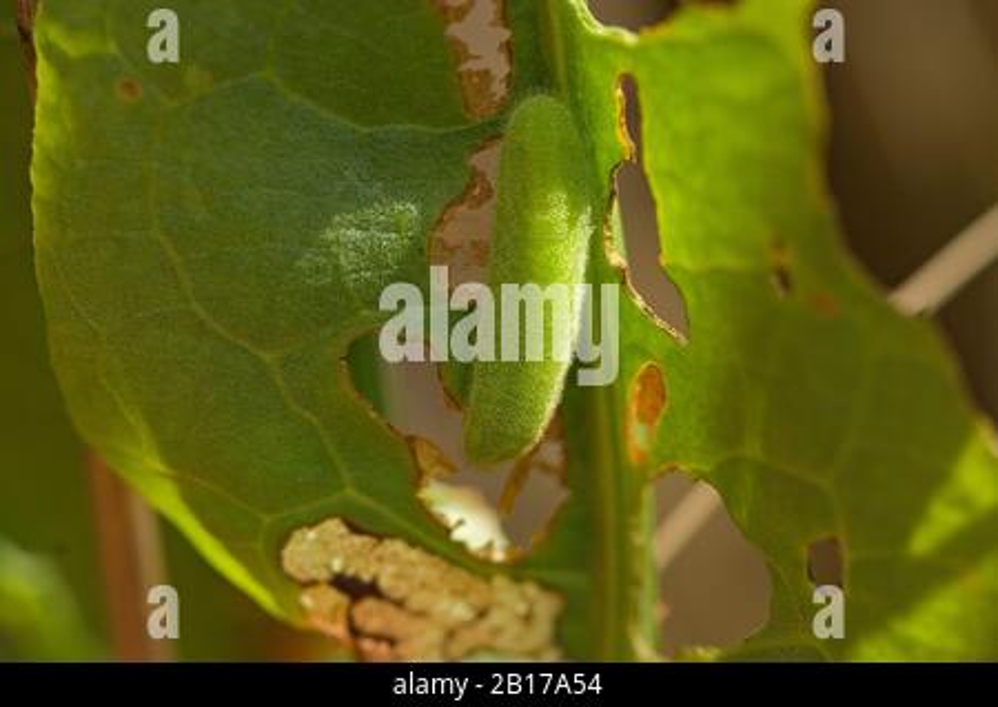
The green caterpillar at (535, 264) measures 0.4 centimeters across.
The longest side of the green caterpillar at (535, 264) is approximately 1.6 centimeters.
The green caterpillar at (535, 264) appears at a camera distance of 11.6 centimeters.
